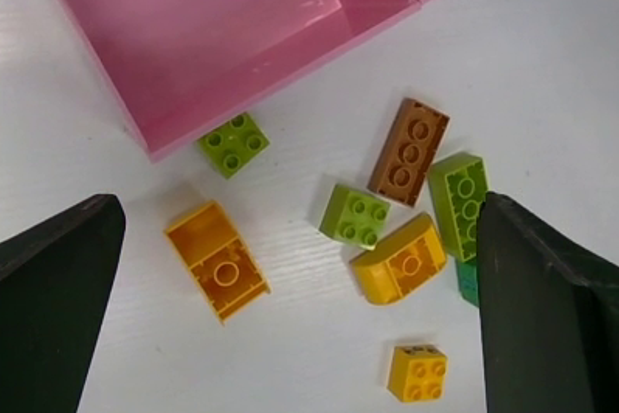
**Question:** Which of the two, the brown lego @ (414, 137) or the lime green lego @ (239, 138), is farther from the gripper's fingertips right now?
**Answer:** The brown lego

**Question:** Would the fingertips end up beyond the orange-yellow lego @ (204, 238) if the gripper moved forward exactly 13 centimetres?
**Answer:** Yep

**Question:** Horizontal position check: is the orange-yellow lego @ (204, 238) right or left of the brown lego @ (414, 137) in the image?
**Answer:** Left

